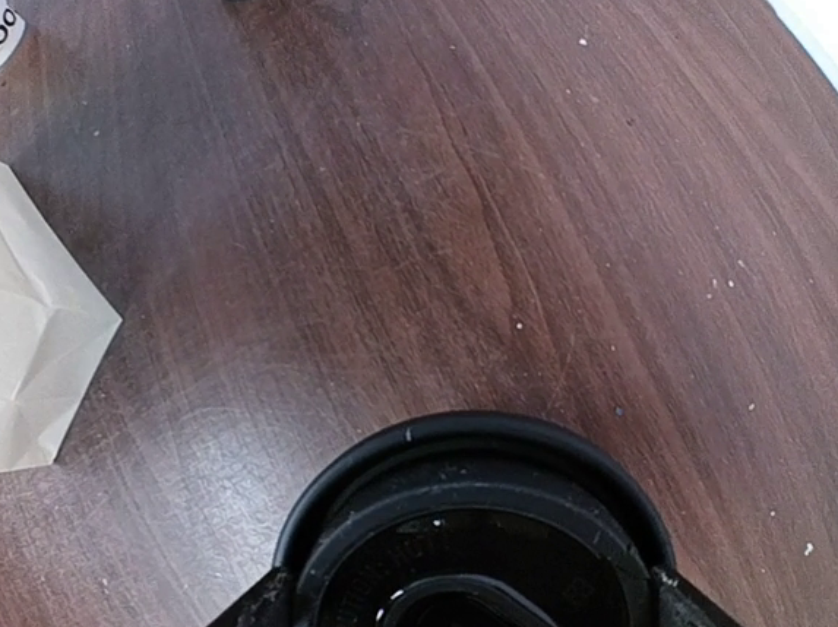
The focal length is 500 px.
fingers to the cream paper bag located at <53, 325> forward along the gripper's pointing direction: 4 inches.
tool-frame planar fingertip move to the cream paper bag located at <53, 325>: 8 inches left and 1 inch up.
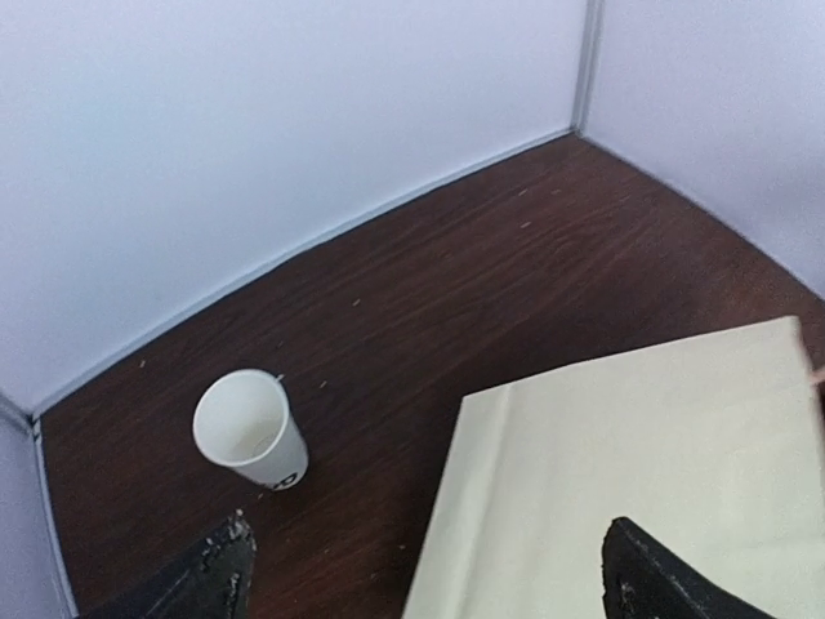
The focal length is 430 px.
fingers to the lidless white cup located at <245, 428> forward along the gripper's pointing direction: 10 inches.
